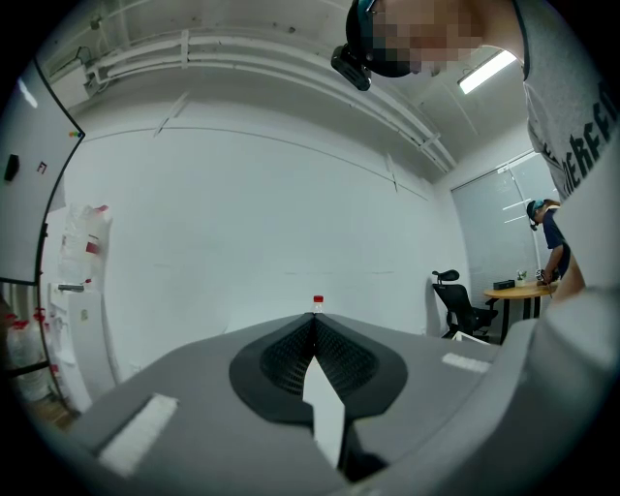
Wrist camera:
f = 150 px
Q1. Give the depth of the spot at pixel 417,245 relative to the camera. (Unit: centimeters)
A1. That's 147.8 centimeters.

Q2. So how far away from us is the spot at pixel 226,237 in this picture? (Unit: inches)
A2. The camera is 30.6 inches from the spot at pixel 226,237.

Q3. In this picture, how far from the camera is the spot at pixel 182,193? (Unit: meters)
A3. 0.708 meters.

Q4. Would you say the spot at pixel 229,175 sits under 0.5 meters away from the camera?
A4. no

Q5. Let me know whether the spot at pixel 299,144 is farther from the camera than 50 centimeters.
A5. yes

